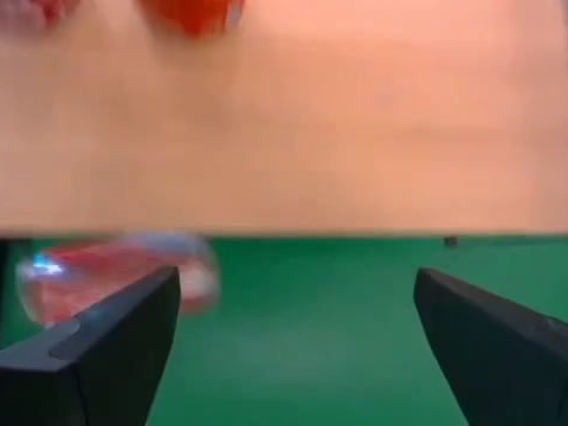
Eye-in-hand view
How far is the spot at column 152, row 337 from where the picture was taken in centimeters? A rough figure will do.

8 centimeters

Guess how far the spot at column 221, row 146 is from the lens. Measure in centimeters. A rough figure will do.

22 centimeters

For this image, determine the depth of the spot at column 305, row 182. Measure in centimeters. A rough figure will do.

22 centimeters

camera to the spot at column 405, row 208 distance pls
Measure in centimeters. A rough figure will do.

22 centimeters

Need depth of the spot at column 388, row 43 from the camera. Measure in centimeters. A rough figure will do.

24 centimeters

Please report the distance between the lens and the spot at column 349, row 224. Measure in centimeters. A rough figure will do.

22 centimeters

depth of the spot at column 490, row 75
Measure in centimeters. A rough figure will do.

24 centimeters

